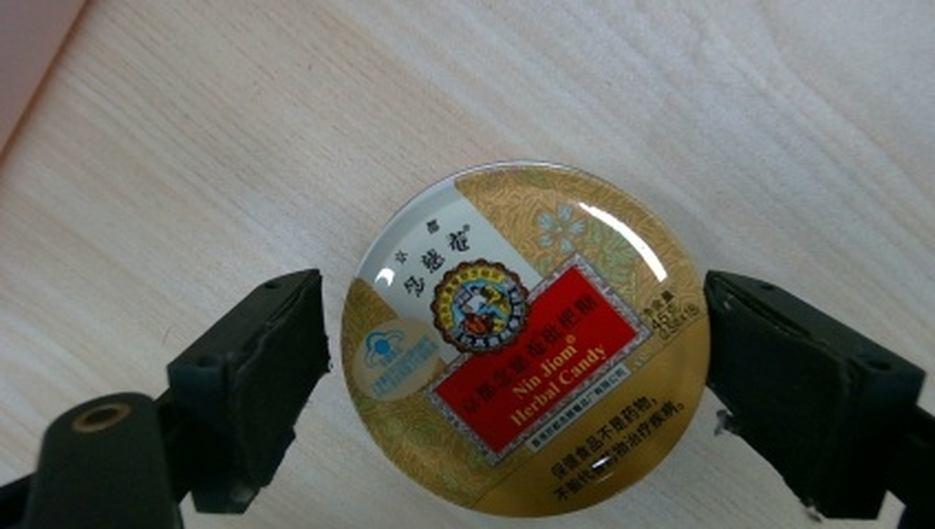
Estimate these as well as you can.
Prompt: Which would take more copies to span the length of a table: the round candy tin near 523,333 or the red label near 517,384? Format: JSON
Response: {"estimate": "the red label"}

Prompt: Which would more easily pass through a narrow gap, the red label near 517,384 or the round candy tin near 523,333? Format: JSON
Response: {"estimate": "the red label"}

